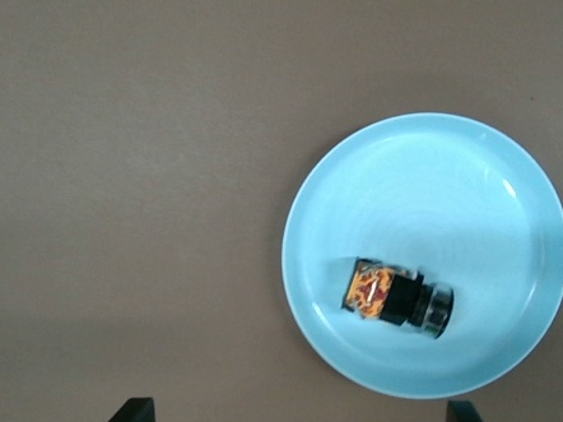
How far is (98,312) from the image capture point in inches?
13.71

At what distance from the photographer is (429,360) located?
32.2 cm

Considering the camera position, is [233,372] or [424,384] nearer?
[424,384]

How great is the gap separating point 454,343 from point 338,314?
82 millimetres

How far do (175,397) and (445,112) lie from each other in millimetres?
269

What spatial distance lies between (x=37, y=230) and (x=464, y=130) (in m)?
0.29

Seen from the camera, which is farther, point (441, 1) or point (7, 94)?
point (7, 94)

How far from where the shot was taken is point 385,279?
301 millimetres

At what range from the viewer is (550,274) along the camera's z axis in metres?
0.31

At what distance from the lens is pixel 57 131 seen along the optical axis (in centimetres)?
34.7

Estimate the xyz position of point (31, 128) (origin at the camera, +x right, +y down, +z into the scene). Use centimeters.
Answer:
(-16.5, -5.4, 34.9)

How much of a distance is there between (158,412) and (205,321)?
73mm

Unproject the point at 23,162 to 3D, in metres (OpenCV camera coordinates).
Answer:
(-0.171, -0.032, 0.350)

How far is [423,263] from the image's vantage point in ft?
1.07

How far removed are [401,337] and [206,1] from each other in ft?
0.84

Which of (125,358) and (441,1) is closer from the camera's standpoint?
(441,1)

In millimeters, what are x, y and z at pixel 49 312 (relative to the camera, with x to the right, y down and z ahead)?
(-159, 71, 351)

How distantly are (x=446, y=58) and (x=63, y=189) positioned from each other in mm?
271

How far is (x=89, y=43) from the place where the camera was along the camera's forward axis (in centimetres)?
34.4

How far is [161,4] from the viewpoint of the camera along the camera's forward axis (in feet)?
1.11

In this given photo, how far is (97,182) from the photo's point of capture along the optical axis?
0.35 meters
